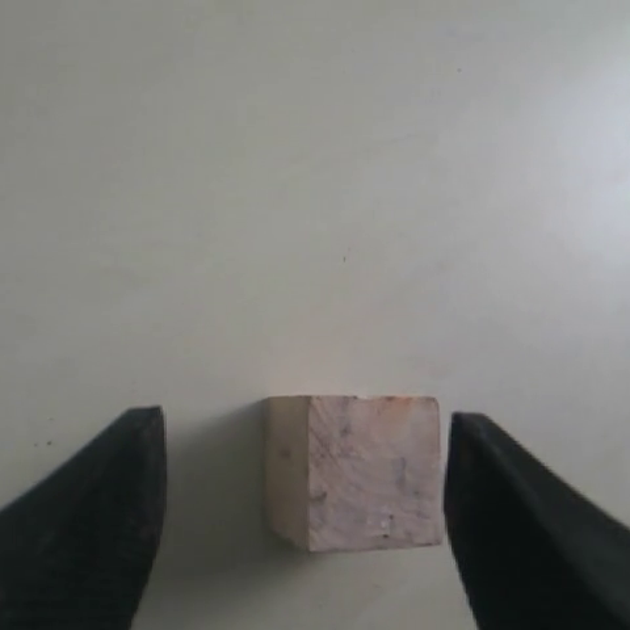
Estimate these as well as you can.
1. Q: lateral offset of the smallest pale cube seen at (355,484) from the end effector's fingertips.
1 cm right.
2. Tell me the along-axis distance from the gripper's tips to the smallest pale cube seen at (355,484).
4 cm.
